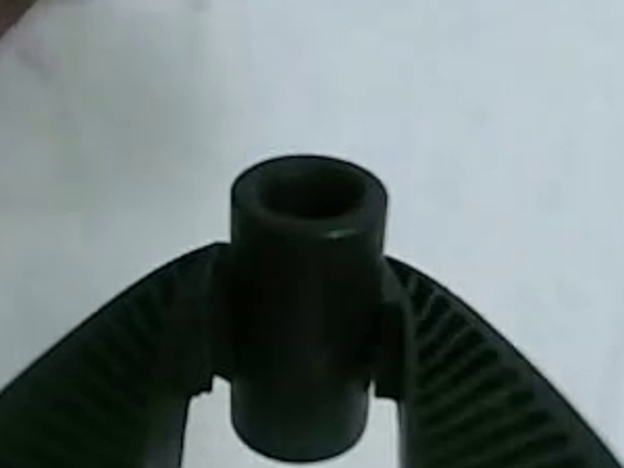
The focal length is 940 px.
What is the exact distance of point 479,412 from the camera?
4.02 inches

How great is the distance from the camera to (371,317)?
0.126 meters

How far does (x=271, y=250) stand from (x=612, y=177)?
0.280 ft

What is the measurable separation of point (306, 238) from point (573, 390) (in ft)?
0.285

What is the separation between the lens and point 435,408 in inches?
4.05

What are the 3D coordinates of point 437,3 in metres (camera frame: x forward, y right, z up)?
(0.170, 0.023, 0.043)

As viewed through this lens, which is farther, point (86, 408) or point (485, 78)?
point (485, 78)

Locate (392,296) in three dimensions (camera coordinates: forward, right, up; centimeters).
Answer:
(12.8, 1.1, -0.8)

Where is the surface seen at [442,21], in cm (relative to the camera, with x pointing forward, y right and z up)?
(17.0, 2.4, 3.9)

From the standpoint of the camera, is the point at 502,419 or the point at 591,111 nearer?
the point at 502,419

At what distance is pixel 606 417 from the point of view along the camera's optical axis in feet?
0.595

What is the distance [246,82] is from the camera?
0.170 m

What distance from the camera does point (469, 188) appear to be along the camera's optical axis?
0.175 m

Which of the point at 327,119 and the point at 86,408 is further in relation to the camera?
the point at 327,119

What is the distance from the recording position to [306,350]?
0.407ft

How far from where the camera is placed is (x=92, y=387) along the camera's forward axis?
105 mm

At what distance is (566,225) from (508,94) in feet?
0.089

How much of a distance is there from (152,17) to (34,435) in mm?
92

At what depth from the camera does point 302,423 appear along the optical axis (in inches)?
5.14

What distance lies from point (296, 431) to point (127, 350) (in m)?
0.031
